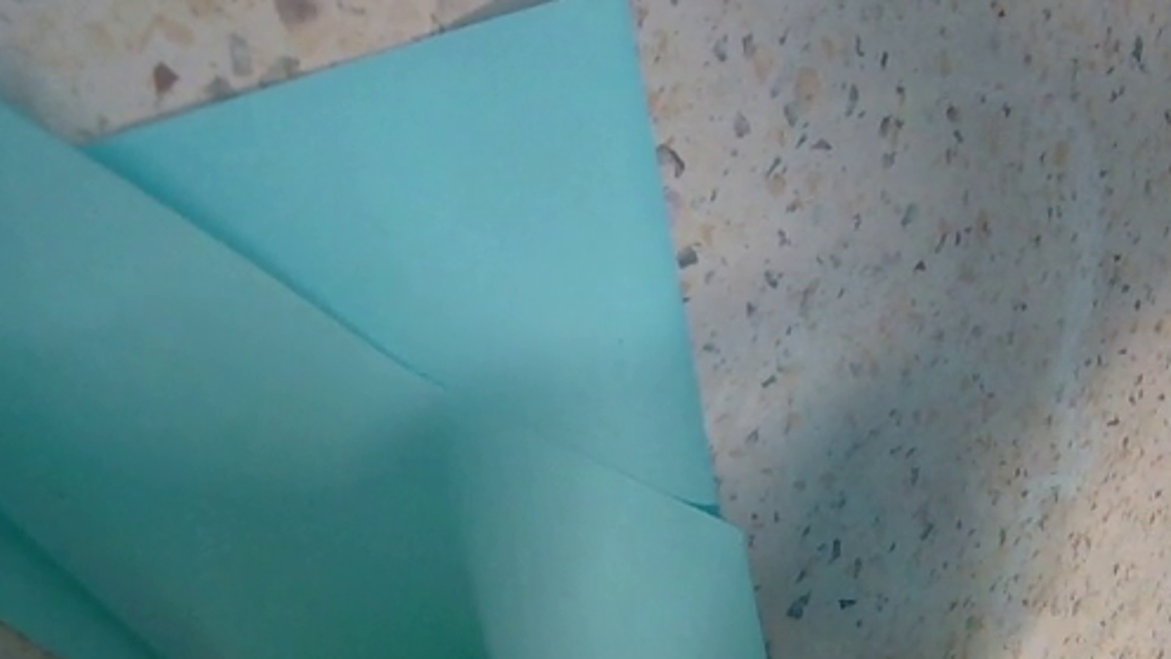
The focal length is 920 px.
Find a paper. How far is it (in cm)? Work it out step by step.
Pixel: (282, 504)
Edge pixels: (153, 649), (341, 326)
Size in the image = sqrt((341 - 153)^2 + (649 - 326)^2) = 374 px
Real size: about 2.9 cm
Distance = focal length * real size / size in the image = 920 * 2.9 / 374 = 7.1 cm
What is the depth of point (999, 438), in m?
0.149
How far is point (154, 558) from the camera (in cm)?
6.9
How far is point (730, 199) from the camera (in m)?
0.100
